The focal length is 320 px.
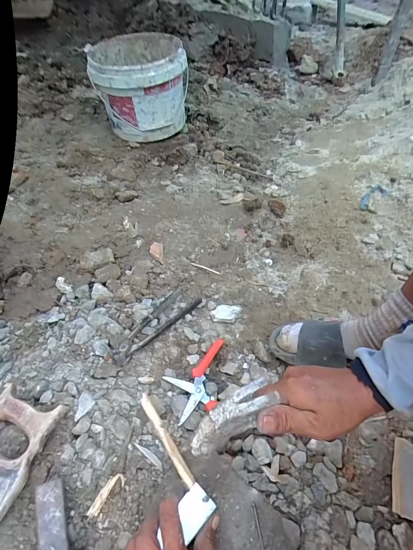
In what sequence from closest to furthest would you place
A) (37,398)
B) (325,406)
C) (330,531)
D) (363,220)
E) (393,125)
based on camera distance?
(325,406), (330,531), (37,398), (363,220), (393,125)

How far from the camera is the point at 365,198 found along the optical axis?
2.935 ft

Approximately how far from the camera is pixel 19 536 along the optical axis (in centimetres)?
39.5

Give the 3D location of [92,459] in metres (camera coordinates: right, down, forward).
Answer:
(-0.161, 0.259, 0.456)

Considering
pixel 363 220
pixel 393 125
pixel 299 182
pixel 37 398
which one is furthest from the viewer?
pixel 393 125

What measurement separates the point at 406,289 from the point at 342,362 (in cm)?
16.2

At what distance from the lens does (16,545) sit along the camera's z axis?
0.389 m

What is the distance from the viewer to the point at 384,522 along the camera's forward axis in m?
0.461

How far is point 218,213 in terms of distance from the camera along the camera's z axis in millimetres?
912

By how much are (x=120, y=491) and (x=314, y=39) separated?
7.051ft

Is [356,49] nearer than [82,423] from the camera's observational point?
No

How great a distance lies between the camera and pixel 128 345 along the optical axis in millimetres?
587

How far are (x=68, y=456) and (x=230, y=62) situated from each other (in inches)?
63.15

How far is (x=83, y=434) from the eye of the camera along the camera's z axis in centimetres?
47.6

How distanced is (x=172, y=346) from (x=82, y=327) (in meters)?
0.185

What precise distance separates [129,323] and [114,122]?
2.560ft

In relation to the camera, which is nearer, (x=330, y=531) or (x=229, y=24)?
(x=330, y=531)

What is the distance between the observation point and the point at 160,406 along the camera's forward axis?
20.74 inches

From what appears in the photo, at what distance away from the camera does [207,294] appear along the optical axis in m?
0.727

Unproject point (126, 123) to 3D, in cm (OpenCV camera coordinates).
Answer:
(-26.8, -50.3, 107.9)

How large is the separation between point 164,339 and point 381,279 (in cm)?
51.0

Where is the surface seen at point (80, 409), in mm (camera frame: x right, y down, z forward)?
(-196, 209, 505)

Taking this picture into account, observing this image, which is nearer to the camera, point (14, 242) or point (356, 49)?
point (14, 242)
